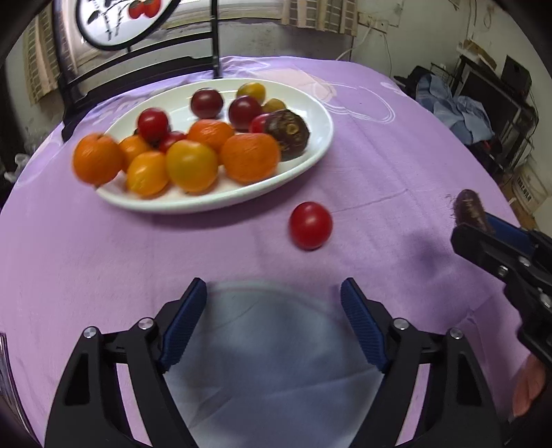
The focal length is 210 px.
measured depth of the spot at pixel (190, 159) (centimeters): 13.3
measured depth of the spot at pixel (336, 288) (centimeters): 13.0
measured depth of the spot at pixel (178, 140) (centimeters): 16.1
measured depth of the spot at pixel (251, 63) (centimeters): 37.3
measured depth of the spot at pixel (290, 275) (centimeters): 13.3
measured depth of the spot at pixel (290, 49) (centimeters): 75.5
